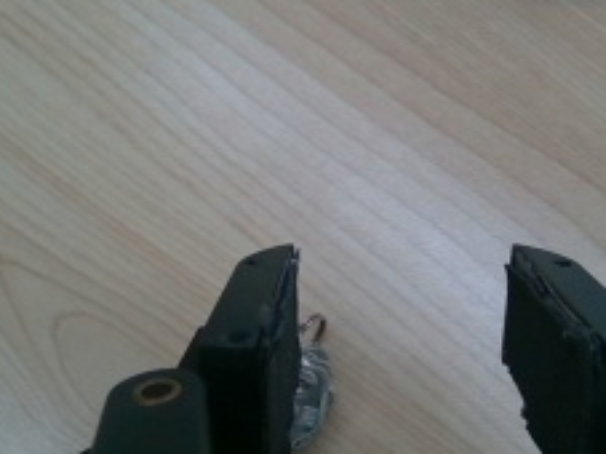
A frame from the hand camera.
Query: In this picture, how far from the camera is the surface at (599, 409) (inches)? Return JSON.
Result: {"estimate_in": 2.7}
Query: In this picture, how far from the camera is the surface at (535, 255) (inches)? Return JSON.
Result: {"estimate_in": 3.7}
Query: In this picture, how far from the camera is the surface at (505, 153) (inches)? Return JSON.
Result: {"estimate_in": 7.1}
